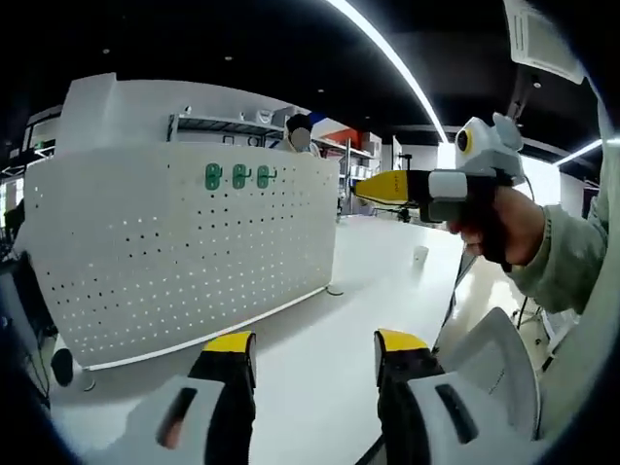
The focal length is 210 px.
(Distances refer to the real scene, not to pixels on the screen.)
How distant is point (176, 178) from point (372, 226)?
1533 millimetres

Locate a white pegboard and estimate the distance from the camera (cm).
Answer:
(183, 252), 29.2 cm

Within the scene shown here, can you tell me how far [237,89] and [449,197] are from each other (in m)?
3.428

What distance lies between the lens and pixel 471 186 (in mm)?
121

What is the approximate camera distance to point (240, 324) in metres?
0.402

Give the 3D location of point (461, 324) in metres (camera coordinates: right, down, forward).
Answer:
(1.394, 0.837, 1.370)

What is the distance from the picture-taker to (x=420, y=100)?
7.847 feet

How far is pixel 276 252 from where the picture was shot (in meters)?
0.441

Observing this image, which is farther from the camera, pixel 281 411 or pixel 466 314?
pixel 466 314

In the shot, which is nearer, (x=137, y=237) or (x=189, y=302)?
(x=137, y=237)

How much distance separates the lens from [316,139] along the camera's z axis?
3161 mm

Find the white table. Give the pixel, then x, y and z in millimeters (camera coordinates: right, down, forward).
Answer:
(379,280), at (237, 165, 666)

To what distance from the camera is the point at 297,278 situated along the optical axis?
508 mm

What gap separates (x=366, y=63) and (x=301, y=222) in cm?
301.8

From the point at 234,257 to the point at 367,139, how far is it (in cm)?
508.4

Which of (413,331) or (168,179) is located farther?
(413,331)

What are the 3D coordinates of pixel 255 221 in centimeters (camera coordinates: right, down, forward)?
(-10.5, -2.2, 38.7)

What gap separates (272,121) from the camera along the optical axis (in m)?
2.704

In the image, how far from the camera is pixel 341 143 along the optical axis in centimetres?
441.4
